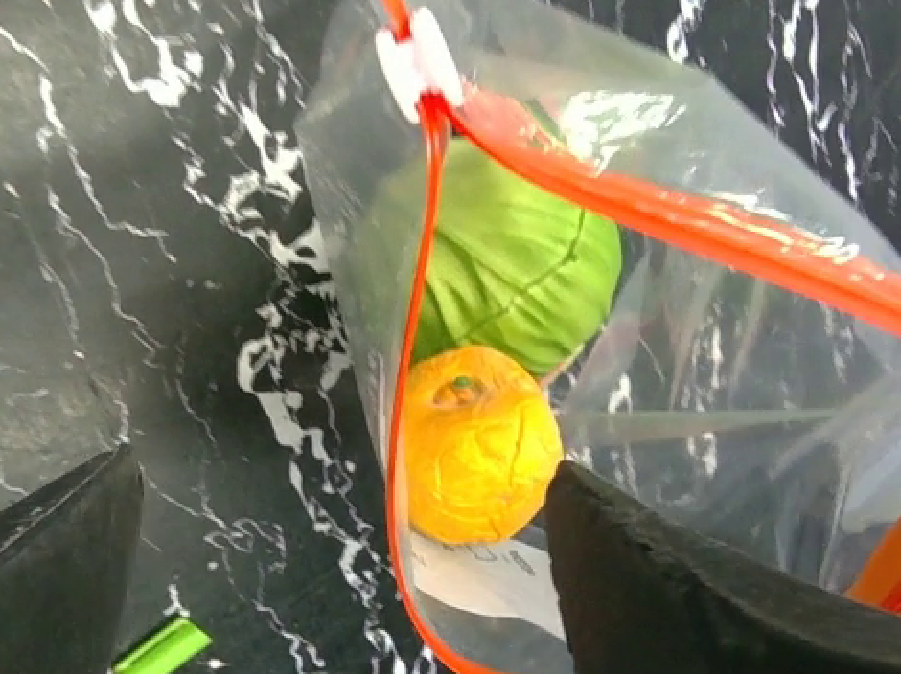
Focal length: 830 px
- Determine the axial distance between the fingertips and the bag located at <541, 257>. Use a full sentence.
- Only counting the approach direction, the bag located at <541, 257> is forward of the fingertip plane by 12.2cm.
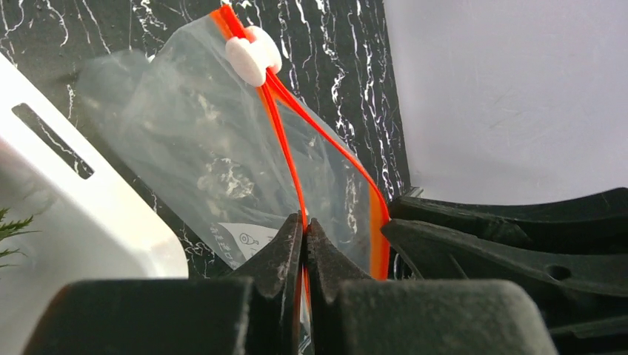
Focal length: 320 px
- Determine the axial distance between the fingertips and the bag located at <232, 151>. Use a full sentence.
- Only counting the approach direction, the bag located at <232, 151> is forward of the fingertip plane by 18.7cm.
